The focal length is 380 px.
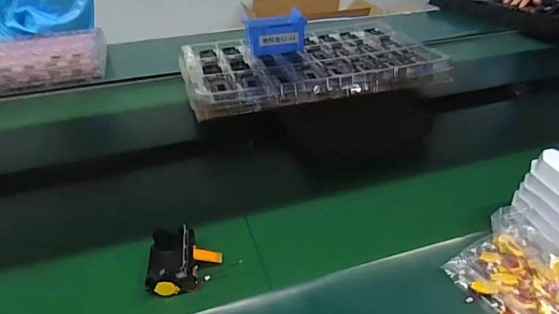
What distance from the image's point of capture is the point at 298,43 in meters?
0.803

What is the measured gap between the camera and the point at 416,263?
405mm

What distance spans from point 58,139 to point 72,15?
1.121 feet

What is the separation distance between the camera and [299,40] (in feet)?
2.624

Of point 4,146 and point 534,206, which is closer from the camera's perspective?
point 534,206

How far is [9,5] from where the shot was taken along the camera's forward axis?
103.2 centimetres

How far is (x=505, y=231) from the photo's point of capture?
425mm

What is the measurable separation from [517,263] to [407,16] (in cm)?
114.8

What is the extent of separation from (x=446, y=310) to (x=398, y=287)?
4.9cm

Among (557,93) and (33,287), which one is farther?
(557,93)

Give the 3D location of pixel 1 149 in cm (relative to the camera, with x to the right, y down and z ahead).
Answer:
(-70.3, -2.0, 96.9)

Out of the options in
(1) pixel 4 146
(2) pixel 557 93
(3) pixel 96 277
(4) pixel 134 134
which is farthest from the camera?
(2) pixel 557 93

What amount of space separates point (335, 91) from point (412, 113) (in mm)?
164

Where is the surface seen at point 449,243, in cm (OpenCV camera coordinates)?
(19.4, 9.9, 43.8)

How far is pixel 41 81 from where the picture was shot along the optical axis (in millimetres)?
814

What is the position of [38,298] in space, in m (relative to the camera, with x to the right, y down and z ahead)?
(-0.381, 0.224, 0.606)

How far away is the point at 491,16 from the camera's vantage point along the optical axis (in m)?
1.338

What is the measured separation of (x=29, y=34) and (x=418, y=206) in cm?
103.5

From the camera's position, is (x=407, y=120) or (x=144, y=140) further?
(x=144, y=140)

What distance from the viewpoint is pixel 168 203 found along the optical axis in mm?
754

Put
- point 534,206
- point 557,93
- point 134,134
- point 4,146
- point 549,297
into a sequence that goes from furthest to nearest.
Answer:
1. point 557,93
2. point 134,134
3. point 4,146
4. point 534,206
5. point 549,297

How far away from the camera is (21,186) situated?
611 mm

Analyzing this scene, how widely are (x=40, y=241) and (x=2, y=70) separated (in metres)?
0.396
